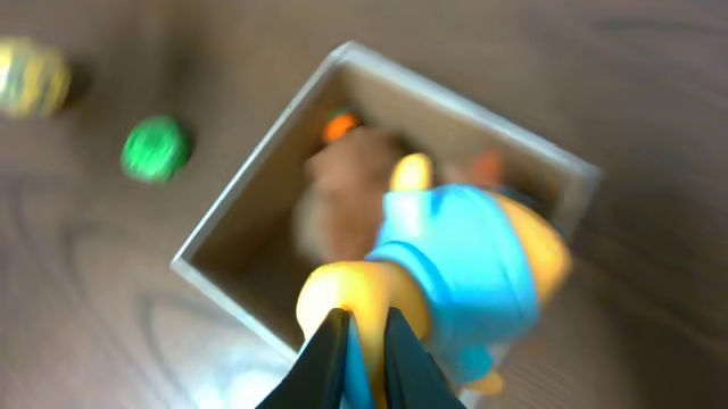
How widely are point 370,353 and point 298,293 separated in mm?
244

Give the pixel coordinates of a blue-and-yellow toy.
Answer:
(455, 267)

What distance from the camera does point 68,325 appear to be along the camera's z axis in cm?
33.4

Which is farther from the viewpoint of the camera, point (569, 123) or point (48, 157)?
point (48, 157)

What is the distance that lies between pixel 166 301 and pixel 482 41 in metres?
0.39

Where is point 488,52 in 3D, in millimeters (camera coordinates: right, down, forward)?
(128, -151, 368)

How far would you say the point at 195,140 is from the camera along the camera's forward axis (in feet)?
1.24

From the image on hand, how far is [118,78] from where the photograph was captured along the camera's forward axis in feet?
1.35

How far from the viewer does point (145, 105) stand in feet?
1.30

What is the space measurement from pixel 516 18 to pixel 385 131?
20.7 centimetres

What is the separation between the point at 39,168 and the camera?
0.39 metres

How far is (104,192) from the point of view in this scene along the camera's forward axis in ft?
1.22

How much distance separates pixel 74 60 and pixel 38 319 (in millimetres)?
292

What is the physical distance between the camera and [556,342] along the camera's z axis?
0.29 meters

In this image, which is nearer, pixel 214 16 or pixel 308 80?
pixel 308 80

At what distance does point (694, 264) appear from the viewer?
0.29 meters

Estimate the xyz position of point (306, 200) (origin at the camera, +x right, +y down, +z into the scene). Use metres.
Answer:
(-0.050, -0.002, 0.341)

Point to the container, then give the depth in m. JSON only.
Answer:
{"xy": [233, 250], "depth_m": 0.279}
